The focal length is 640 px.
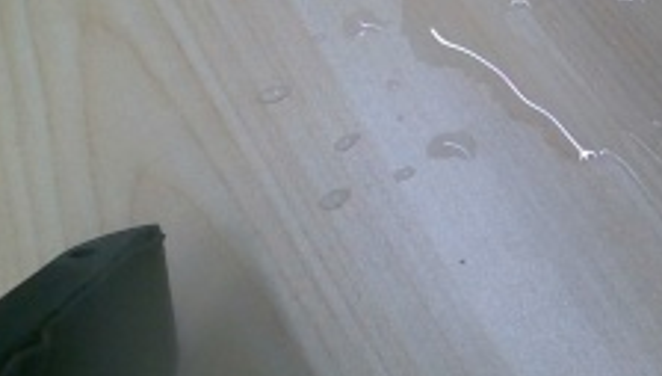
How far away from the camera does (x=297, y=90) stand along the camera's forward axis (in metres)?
0.122

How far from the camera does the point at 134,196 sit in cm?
11.6

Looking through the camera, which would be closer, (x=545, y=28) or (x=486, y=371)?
(x=486, y=371)

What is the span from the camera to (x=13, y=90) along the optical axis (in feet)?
0.428

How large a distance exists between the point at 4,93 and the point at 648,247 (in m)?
0.119

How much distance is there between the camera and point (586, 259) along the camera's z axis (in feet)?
0.322

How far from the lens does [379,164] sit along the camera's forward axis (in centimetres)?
11.2

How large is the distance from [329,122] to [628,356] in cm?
6.4

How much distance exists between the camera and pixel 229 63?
0.127 m

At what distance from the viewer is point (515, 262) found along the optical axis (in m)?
0.100

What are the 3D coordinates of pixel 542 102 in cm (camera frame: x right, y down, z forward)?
(3.9, -1.6, 11.4)

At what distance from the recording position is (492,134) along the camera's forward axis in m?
0.112

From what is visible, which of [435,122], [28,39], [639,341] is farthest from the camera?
[28,39]

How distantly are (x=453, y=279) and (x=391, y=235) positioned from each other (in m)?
0.013

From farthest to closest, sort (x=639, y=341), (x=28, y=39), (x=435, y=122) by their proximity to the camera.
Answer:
(x=28, y=39)
(x=435, y=122)
(x=639, y=341)

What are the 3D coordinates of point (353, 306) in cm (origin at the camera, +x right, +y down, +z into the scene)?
(0.4, 1.8, 10.0)

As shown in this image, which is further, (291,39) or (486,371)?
(291,39)

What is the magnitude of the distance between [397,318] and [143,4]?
0.275ft

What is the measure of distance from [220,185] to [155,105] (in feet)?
0.073

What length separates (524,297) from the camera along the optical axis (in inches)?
3.81

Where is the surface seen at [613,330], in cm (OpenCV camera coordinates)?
(4.3, 2.2, 9.2)

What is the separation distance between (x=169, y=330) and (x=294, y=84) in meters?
0.050
